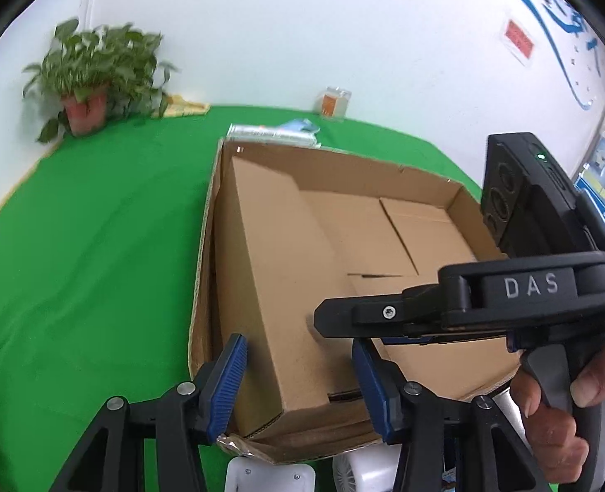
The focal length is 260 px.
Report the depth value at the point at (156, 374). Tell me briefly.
Estimated at 184 mm.
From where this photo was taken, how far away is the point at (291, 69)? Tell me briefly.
Close to 683 mm.
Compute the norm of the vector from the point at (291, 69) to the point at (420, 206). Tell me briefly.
Estimated: 603 mm.
